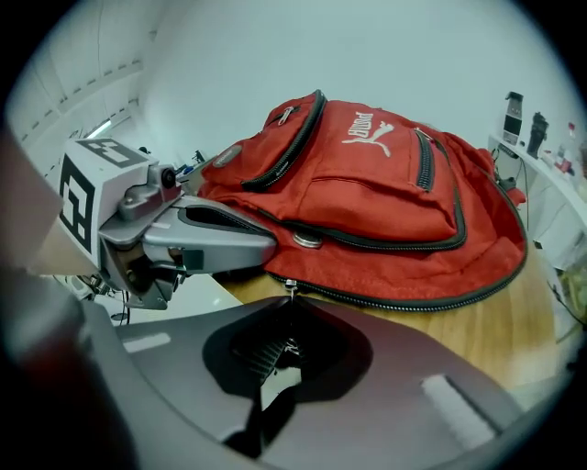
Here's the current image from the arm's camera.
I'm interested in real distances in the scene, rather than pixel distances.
Input: Judging from the image, how far is the point at 348,258 from the point at 349,200?
Output: approximately 5.2 cm
Input: Depth of the point at 349,200 from the viewer?
Output: approximately 10.3 cm
Input: Estimate how far the point at 221,263 lies from the point at 404,197 in the physical scene.
Output: approximately 15.1 cm
Input: Depth of the point at 348,258 from the viewer?
Output: approximately 12.1 cm
Input: How far away does the point at 221,263 sit from the point where this was shot?
Output: approximately 9.4 cm
Input: The point at 326,137 or the point at 399,305, which one's closer?
Output: the point at 399,305
